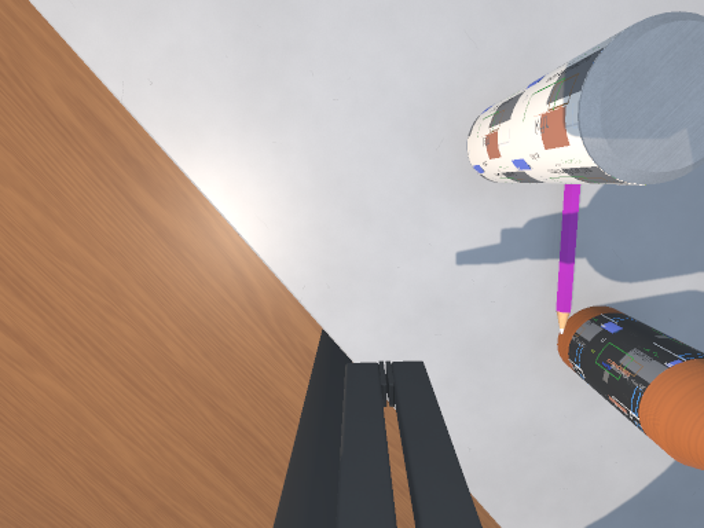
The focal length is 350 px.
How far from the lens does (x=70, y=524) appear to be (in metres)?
1.211

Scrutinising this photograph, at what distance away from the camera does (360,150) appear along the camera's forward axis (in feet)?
0.806

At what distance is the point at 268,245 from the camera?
10.33 inches

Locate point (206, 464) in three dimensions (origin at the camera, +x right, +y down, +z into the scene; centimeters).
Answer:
(-47.2, 65.1, 114.3)

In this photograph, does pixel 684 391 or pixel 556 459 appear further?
pixel 556 459

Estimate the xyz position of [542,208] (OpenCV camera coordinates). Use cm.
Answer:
(13.7, -4.0, 25.2)

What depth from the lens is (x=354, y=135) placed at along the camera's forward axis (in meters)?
0.243

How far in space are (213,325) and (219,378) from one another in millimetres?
175

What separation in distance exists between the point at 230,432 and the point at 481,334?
1.082 m

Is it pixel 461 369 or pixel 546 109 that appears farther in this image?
pixel 461 369

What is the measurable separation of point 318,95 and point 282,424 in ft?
3.545

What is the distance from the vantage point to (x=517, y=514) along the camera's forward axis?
1.030 ft

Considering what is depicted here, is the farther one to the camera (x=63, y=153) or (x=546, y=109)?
(x=63, y=153)

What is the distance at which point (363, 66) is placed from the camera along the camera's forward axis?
23.3cm

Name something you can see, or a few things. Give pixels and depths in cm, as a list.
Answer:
- bottle (641, 377): 19.7 cm
- can (604, 113): 11.4 cm
- pencil (567, 252): 24.9 cm

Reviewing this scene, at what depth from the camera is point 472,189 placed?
0.821ft

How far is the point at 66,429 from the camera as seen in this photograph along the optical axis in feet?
3.686

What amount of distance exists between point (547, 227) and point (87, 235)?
1139mm
